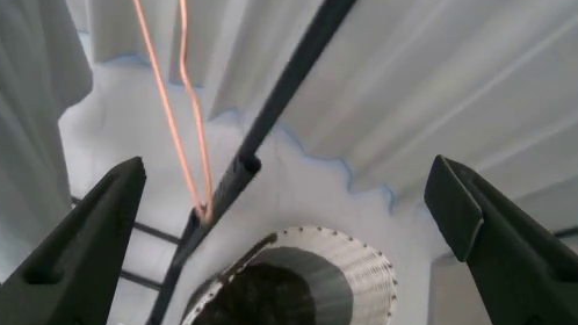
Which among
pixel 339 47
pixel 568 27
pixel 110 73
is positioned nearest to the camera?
pixel 568 27

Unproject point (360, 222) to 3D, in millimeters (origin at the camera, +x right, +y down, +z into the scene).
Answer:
(267, 224, 1431)

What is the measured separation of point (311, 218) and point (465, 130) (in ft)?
1.859

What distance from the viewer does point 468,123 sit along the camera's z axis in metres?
1.092

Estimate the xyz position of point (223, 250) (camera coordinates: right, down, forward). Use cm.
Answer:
(-20.6, 27.5, 116.5)

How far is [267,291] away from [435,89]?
748 mm

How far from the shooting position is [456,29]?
0.912m

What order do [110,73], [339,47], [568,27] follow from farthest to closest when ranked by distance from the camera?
1. [110,73]
2. [339,47]
3. [568,27]

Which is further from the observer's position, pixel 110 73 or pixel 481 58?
pixel 110 73

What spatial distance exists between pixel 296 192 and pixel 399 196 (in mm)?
415

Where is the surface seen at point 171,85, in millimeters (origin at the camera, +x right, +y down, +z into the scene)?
(-428, -282, 1348)

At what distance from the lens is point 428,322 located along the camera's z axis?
4.489 feet

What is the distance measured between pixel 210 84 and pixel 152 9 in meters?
0.284

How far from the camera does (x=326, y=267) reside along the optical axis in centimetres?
97.9

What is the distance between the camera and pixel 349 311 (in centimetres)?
94.0

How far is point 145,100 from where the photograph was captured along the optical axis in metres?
1.285

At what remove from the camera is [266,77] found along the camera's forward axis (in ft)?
3.773

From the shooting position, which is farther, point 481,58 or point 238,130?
point 238,130

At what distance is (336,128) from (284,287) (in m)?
0.544

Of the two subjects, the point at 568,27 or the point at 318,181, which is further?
the point at 318,181

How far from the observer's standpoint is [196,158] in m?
1.265

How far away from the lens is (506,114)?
40.90 inches

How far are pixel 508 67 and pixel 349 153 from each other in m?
0.605
